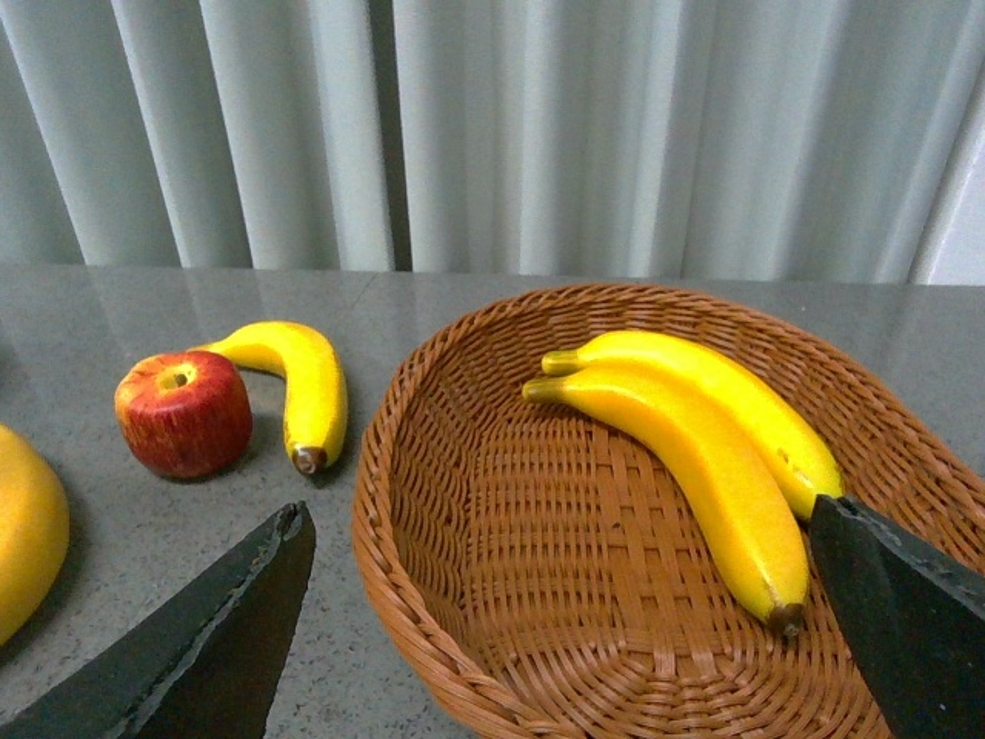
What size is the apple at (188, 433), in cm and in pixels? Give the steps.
Real size ≈ 7.6 cm
Edges: (168, 353), (199, 477)
Size in pixels = √((199 − 168)² + (477 − 353)²) = 128 px
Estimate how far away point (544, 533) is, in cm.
30.1
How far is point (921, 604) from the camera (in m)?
0.077
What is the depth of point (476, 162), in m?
0.622
